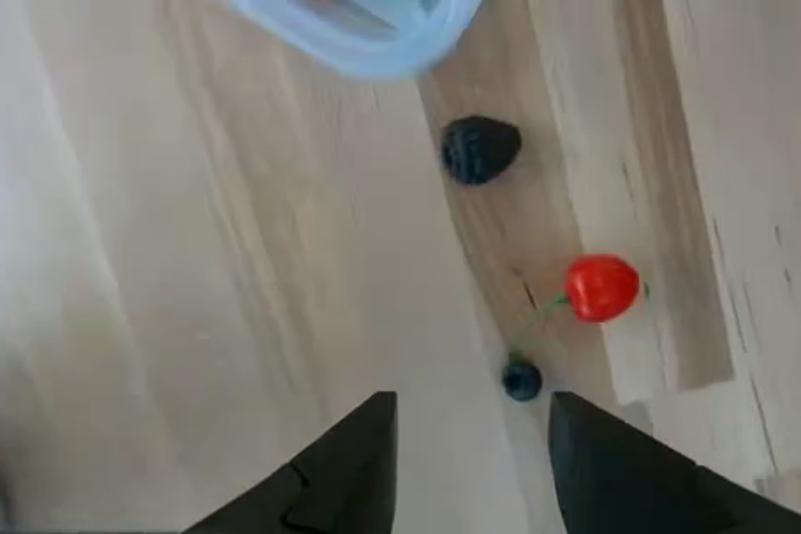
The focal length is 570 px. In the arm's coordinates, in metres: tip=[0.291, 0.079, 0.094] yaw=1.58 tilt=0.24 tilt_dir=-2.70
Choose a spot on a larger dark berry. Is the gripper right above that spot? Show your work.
Larger dark berry: at (481, 148)
Where the gripper would land: (489, 337)
Error right in the picture ≈ -0.003 m
Error up in the picture ≈ 0.065 m
Picture right, in the arm's axes = (cos(yaw), sin(yaw)) = (cos(1.58), sin(1.58)) = (-0.009, 1.000)
Picture up, in the arm's axes = (-sin(yaw), cos(yaw)) = (-1.000, -0.009)
Move = error right * picture right + error up * picture up = -0.003 * (-0.009, 1.000) + 0.065 * (-1.000, -0.009) = (-0.065, -0.004) m
New position = tip + move = (0.291, 0.079) + (-0.065, -0.004) = (0.226, 0.075) m
Distance to move = sqrt((-0.065)^2 + (-0.004)^2) = 0.065 m
Lined up (within 0.02 m)? 0.065 >= 0.02, so no
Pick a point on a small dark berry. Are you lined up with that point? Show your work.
Small dark berry: at (521, 381)
Where the gripper would land: (489, 337)
Error right in the picture ≈ 0.012 m
Error up in the picture ≈ -0.015 m
Picture right, in the arm's axes = (cos(yaw), sin(yaw)) = (cos(1.58), sin(1.58)) = (-0.009, 1.000)
Picture up, in the arm's axes = (-sin(yaw), cos(yaw)) = (-1.000, -0.009)
Move = error right * picture right + error up * picture up = 0.012 * (-0.009, 1.000) + (-0.015) * (-1.000, -0.009) = (0.015, 0.012) m
New position = tip + move = (0.291, 0.079) + (0.015, 0.012) = (0.306, 0.091) m
Distance to move = sqrt(0.015^2 + 0.012^2) = 0.019 m
Lined up (within 0.02 m)? 0.019 < 0.02, so yes
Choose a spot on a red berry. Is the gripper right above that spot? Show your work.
Red berry: at (601, 288)
Where the gripper would land: (489, 337)
Error right in the picture ≈ 0.037 m
Error up in the picture ≈ 0.020 m
Picture right, in the arm's axes = (cos(yaw), sin(yaw)) = (cos(1.58), sin(1.58)) = (-0.009, 1.000)
Picture up, in the arm's axes = (-sin(yaw), cos(yaw)) = (-1.000, -0.009)
Move = error right * picture right + error up * picture up = 0.037 * (-0.009, 1.000) + 0.020 * (-1.000, -0.009) = (-0.020, 0.037) m
New position = tip + move = (0.291, 0.079) + (-0.020, 0.037) = (0.271, 0.116) m
Distance to move = sqrt((-0.020)^2 + 0.037^2) = 0.042 m
Lined up (within 0.02 m)? 0.042 >= 0.02, so no
